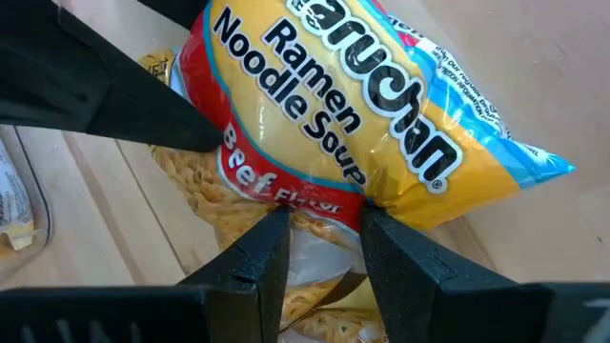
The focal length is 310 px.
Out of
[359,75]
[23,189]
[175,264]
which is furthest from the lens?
[23,189]

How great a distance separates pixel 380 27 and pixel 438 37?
3.1 cm

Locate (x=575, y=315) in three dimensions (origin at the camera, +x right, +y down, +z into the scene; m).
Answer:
(0.032, 0.017, 0.036)

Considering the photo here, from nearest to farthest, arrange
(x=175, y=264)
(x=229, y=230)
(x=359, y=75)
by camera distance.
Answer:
(x=359, y=75) → (x=229, y=230) → (x=175, y=264)

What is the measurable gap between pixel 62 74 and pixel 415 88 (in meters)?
0.086

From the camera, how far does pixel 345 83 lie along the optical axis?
8.7 cm

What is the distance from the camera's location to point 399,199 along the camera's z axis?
8.9cm

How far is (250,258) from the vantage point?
0.067 meters

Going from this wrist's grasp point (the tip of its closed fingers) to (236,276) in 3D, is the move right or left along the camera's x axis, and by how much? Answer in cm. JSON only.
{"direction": "left", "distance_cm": 2.3}

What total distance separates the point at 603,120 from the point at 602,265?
0.044 meters

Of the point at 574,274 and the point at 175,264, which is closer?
the point at 574,274

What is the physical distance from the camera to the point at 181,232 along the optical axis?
0.503 ft

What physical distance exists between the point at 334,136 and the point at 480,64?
5.6 cm

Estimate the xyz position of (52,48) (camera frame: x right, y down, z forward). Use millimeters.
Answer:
(-54, -27, 67)

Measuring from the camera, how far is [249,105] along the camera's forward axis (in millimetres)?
97

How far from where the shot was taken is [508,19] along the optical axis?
0.317ft

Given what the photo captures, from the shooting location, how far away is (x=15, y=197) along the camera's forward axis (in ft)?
0.718

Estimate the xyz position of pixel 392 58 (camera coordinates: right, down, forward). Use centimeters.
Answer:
(2.5, -3.1, 8.5)

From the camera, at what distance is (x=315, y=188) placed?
0.318 feet

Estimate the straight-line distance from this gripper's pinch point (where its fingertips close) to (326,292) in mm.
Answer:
27

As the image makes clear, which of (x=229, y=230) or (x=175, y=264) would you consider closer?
(x=229, y=230)

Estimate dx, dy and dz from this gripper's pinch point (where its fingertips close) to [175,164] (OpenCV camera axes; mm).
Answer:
(-58, -21, 7)

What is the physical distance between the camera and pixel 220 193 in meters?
0.108

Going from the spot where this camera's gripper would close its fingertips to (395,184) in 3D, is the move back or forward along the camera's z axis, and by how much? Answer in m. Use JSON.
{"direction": "back", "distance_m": 0.022}

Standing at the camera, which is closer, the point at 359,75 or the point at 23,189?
the point at 359,75

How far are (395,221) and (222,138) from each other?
2.40 inches

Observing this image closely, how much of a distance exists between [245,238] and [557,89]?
0.338 feet
